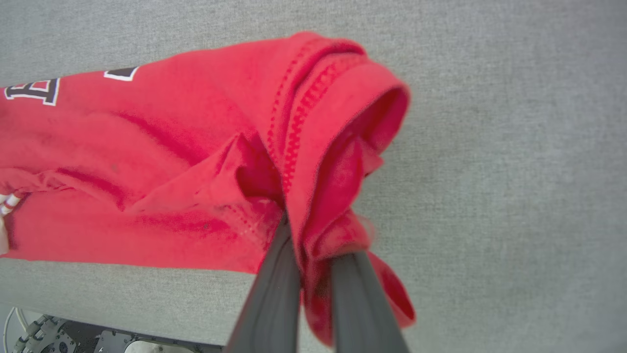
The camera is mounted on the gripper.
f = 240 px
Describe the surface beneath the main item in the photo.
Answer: It is a flat, plain grey surface that looks like fabric.
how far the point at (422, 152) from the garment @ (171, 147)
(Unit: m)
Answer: approx. 0.152 meters
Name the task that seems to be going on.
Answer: Folding or handling clothing
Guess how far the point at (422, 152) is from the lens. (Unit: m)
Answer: approx. 0.138 meters
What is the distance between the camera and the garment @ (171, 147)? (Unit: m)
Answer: approx. 0.149 meters
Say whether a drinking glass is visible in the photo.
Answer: No
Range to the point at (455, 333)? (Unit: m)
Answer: approx. 0.138 meters
